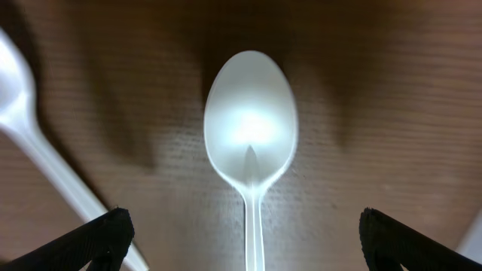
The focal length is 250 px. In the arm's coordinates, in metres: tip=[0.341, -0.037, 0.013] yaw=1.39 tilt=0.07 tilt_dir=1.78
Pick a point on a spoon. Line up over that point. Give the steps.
Spoon: pixel (250, 113)
Going straight down, the gripper lands at: (238, 193)
Offset right in the image ≈ 0.005 m
Offset up in the image ≈ 0.040 m
Image right, in the arm's axes = (cos(yaw), sin(yaw)) = (cos(1.39), sin(1.39)) = (0.180, 0.984)
Image up, in the arm's axes = (-sin(yaw), cos(yaw)) = (-0.984, 0.180)
Move = offset right × image right + offset up × image up = 0.005 × (0.180, 0.984) + 0.040 × (-0.984, 0.180) = (-0.038, 0.012) m
Goal = tip + move = (0.341, -0.037) + (-0.038, 0.012) = (0.303, -0.025) m
Distance to move = √((-0.038)² + 0.012²) = 0.040 m
Already lined up (within 0.02 m)? 0.040 ≥ 0.02, so no
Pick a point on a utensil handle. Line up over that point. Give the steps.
Utensil handle: pixel (254, 251)
Going straight down, the gripper lands at: (238, 193)
Offset right in the image ≈ 0.011 m
Offset up in the image ≈ -0.050 m
Image right, in the arm's axes = (cos(yaw), sin(yaw)) = (cos(1.39), sin(1.39)) = (0.180, 0.984)
Image up, in the arm's axes = (-sin(yaw), cos(yaw)) = (-0.984, 0.180)
Move = offset right × image right + offset up × image up = 0.011 × (0.180, 0.984) + (-0.050) × (-0.984, 0.180) = (0.051, 0.002) m
Goal = tip + move = (0.341, -0.037) + (0.051, 0.002) = (0.392, -0.035) m
Distance to move = √(0.051² + 0.002²) = 0.051 m
Already lined up (within 0.02 m)? 0.051 ≥ 0.02, so no
